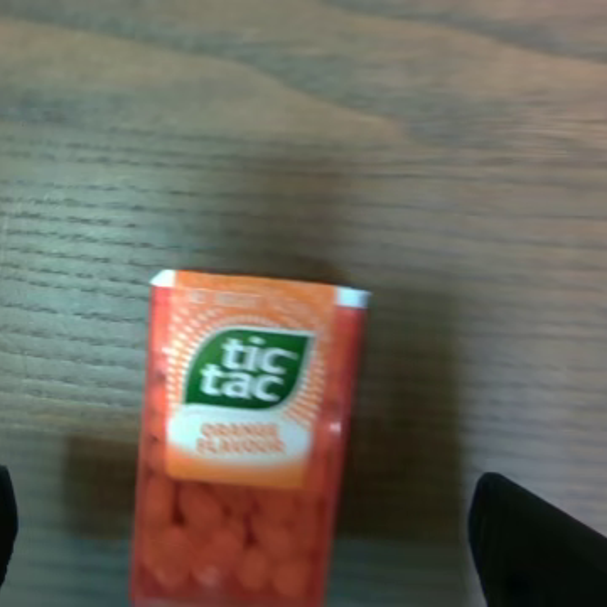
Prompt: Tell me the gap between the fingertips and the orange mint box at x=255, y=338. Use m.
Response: About 0.031 m

